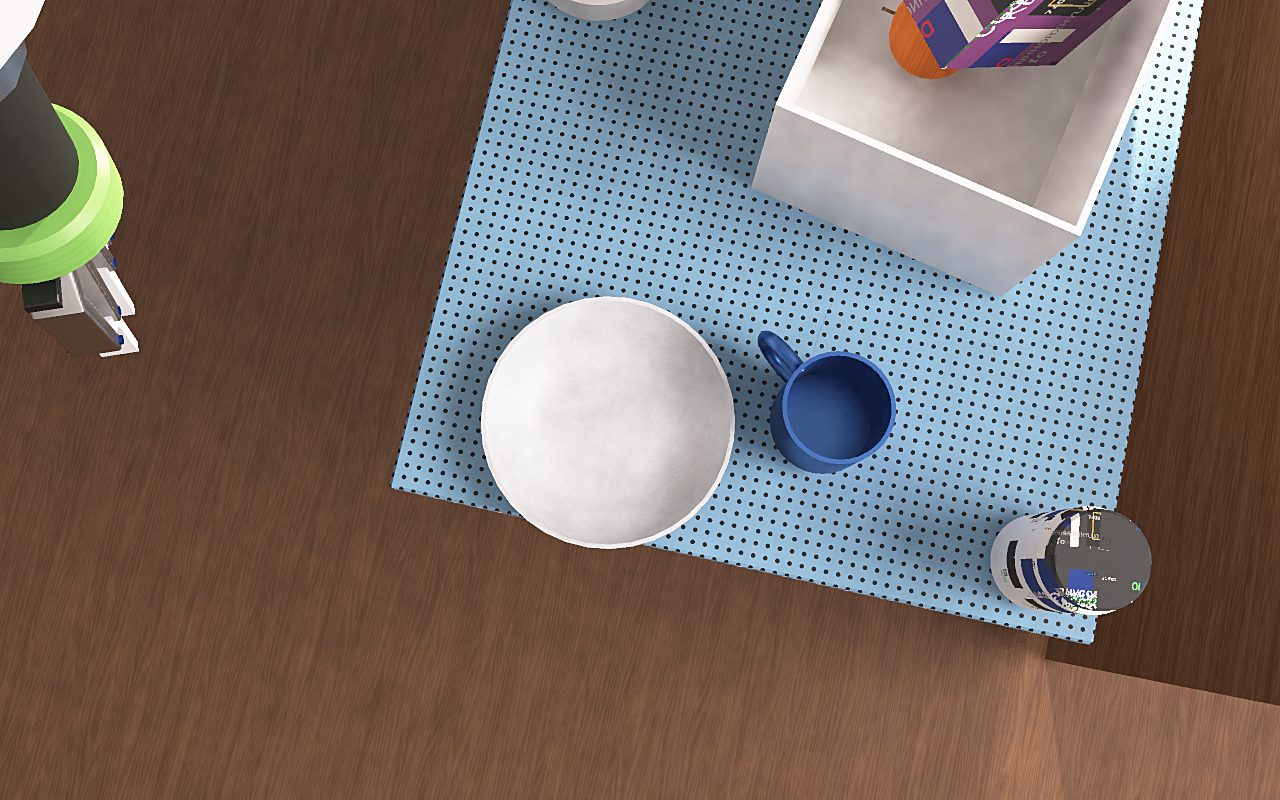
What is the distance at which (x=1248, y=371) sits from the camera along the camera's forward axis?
4.234ft

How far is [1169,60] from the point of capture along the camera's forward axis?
3.190 ft

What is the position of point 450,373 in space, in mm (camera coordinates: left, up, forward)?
(137, 19, 938)

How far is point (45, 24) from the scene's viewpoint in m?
1.827

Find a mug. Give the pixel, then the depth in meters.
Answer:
[827, 407], 0.931 meters

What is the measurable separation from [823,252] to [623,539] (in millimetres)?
259

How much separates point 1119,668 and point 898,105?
0.794 m

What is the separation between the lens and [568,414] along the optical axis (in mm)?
930

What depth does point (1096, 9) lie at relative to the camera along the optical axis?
34.12 inches

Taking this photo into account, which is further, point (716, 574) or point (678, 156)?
point (716, 574)

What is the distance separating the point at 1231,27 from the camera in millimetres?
1545

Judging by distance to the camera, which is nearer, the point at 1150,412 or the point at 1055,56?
the point at 1055,56

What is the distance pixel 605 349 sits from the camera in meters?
0.933

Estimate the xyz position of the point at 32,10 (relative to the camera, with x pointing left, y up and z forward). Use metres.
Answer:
(0.189, 0.121, 0.402)

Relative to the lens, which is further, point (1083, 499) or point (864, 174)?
point (1083, 499)

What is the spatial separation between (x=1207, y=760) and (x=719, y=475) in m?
1.138

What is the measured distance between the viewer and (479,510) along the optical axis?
1.736 meters

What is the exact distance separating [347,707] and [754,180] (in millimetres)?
1057
